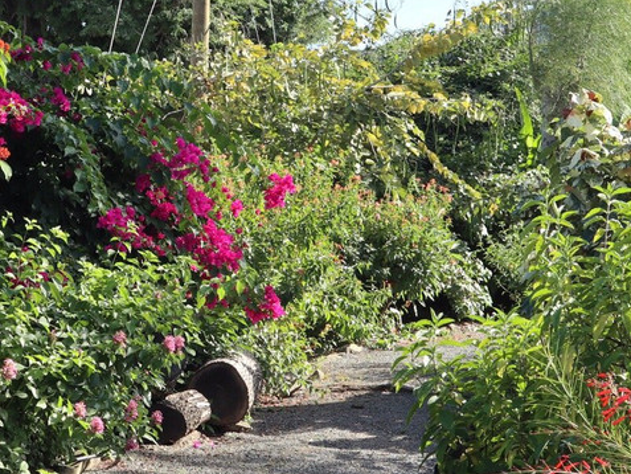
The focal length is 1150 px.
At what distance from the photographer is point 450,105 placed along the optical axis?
10.2 metres

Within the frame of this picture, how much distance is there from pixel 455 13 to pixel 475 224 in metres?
6.16

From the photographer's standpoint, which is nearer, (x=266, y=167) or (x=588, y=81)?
(x=266, y=167)

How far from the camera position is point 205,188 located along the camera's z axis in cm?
849

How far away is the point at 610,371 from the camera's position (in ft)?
11.8

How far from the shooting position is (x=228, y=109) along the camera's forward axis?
9.87 meters

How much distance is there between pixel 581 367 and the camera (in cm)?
359

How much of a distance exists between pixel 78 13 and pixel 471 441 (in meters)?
20.6

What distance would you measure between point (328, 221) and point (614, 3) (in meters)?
11.8

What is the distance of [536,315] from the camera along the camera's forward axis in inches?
165

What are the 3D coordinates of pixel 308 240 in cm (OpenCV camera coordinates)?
(-7, 3, 1075)

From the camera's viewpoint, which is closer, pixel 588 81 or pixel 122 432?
pixel 122 432

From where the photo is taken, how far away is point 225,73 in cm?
990

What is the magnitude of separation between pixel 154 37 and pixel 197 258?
52.4 ft

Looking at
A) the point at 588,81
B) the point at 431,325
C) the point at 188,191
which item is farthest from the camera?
the point at 588,81

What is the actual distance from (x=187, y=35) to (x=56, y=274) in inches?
653

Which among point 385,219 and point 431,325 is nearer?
point 431,325

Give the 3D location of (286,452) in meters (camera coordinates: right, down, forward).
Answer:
(-0.19, 1.37, 7.35)

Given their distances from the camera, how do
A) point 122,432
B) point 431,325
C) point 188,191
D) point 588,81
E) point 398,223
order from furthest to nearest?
point 588,81, point 398,223, point 188,191, point 122,432, point 431,325

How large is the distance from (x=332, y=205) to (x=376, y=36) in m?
2.38

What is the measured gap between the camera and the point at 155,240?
754 cm

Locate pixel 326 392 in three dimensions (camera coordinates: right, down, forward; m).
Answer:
(0.08, 1.28, 9.56)

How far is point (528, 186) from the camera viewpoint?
24.1 feet
